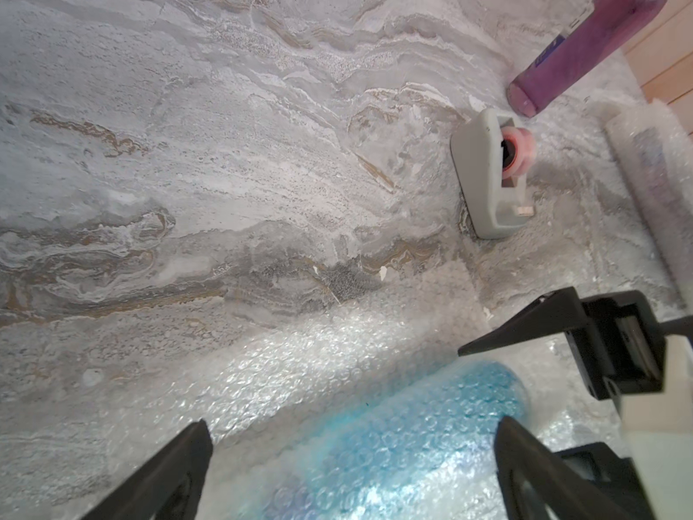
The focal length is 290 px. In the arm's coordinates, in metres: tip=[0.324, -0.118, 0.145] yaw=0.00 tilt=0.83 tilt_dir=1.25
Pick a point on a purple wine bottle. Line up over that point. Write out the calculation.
Purple wine bottle: pixel (573, 59)
Spot straight below the gripper: (293, 394)
Error right in the image ~ 0.281 m
Error up in the image ~ 0.321 m
Image right, in the arm's axes = (cos(yaw), sin(yaw)) = (cos(0.00), sin(0.00)) = (1.000, 0.000)
Image up, in the arm's axes = (-sin(yaw), cos(yaw)) = (0.000, 1.000)
Move = error right * image right + error up * image up = 0.281 * (1.000, 0.000) + 0.321 * (0.000, 1.000) = (0.281, 0.321) m
New position = tip + move = (0.324, -0.118) + (0.281, 0.321) = (0.605, 0.203) m
Length of the move = sqrt(0.281**2 + 0.321**2) = 0.427 m
Lined up before the move (within 0.02 m)? 0.427 >= 0.02, so no
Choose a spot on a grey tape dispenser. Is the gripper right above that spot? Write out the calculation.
Grey tape dispenser: pixel (491, 175)
Spot straight below the gripper: (293, 394)
Error right in the image ~ 0.178 m
Error up in the image ~ 0.184 m
Image right, in the arm's axes = (cos(yaw), sin(yaw)) = (cos(0.00), sin(0.00)) = (1.000, 0.000)
Image up, in the arm's axes = (-sin(yaw), cos(yaw)) = (0.000, 1.000)
Move = error right * image right + error up * image up = 0.178 * (1.000, 0.000) + 0.184 * (0.000, 1.000) = (0.178, 0.184) m
New position = tip + move = (0.324, -0.118) + (0.178, 0.184) = (0.502, 0.066) m
Length of the move = sqrt(0.178**2 + 0.184**2) = 0.256 m
Lined up (within 0.02 m)? 0.256 >= 0.02, so no
